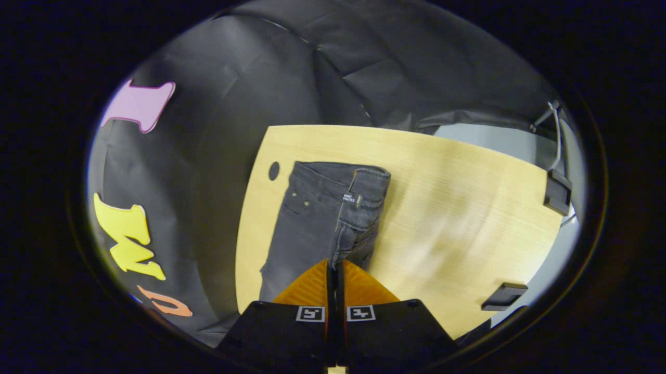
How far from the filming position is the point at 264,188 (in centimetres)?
42.0

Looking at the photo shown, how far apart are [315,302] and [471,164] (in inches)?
9.53

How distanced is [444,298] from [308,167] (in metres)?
0.35

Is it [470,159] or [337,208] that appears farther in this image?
[337,208]

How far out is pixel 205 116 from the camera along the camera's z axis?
29.8 centimetres

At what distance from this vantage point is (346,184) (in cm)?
26.5

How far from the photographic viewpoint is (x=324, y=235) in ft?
0.92

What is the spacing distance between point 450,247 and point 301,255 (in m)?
0.27

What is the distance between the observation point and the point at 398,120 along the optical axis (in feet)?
2.55

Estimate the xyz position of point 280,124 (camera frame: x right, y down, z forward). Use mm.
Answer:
(-175, -243, 480)

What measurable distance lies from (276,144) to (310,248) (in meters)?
0.31

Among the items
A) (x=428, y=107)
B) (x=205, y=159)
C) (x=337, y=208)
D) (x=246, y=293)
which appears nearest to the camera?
(x=337, y=208)

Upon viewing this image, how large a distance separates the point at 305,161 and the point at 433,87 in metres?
0.70

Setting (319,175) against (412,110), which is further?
(412,110)

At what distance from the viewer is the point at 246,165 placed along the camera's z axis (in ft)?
1.50

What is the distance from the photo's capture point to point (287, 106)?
0.46 metres

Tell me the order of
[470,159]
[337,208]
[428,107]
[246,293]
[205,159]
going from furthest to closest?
[428,107]
[246,293]
[205,159]
[337,208]
[470,159]

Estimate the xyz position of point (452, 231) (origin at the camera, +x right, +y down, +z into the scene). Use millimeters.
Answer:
(154, 60, 173)

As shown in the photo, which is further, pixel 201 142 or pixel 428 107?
pixel 428 107

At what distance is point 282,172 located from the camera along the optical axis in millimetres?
383

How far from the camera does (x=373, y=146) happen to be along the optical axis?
0.25 metres

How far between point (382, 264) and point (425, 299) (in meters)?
0.10

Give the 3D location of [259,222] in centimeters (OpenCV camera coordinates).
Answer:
(-20.3, 9.8, 41.7)
